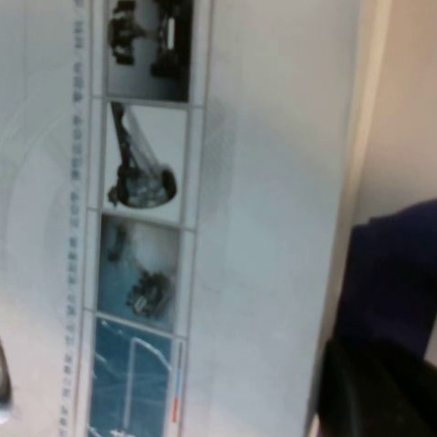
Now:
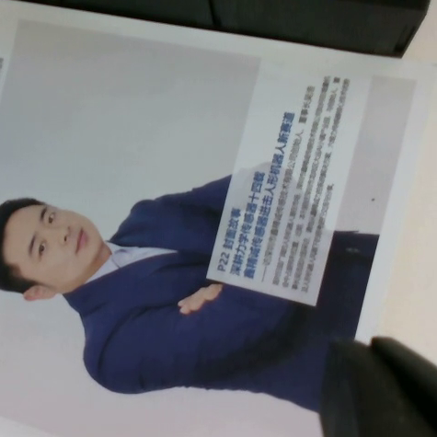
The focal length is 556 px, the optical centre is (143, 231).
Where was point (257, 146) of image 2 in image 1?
out of view
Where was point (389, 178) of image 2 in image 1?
out of view
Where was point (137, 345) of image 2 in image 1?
out of view
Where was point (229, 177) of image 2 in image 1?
out of view
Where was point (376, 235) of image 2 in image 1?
out of view
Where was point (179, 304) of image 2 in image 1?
out of view
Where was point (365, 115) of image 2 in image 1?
out of view
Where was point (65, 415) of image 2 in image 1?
out of view
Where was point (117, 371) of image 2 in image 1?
out of view
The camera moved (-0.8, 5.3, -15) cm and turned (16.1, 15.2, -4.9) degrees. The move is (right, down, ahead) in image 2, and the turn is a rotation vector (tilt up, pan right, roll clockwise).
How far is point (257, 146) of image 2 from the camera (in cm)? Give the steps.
In image 1: out of view, so can't triangulate
Depth by eye ≈ 26.9 cm
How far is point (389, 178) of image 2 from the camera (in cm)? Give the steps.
In image 1: out of view, so can't triangulate
Depth by eye ≈ 25.3 cm
